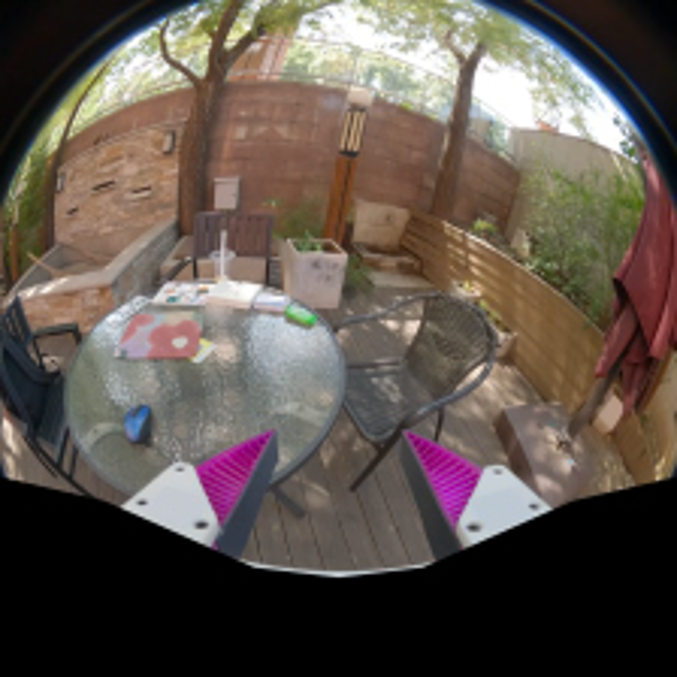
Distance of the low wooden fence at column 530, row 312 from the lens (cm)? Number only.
195.4
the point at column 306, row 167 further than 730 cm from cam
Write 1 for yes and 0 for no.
0
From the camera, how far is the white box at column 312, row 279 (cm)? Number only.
208.1
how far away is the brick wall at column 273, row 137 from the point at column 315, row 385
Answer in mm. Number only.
3447
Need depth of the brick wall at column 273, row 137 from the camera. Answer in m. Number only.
2.590
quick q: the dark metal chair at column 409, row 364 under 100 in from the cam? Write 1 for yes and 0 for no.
1
